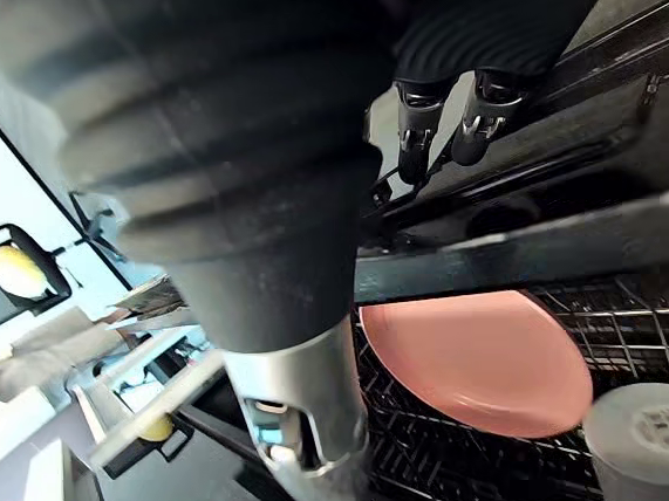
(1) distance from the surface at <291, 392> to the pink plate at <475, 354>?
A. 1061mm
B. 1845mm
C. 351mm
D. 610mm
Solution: C. 351mm
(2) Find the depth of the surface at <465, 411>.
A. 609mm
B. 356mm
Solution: B. 356mm
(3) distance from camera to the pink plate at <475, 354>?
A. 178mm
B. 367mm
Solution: B. 367mm
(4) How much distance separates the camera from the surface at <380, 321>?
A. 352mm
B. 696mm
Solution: A. 352mm
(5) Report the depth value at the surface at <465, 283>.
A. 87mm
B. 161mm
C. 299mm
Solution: A. 87mm
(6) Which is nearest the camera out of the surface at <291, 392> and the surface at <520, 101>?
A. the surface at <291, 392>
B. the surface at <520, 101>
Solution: A. the surface at <291, 392>
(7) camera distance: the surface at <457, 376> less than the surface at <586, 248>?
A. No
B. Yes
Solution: A. No
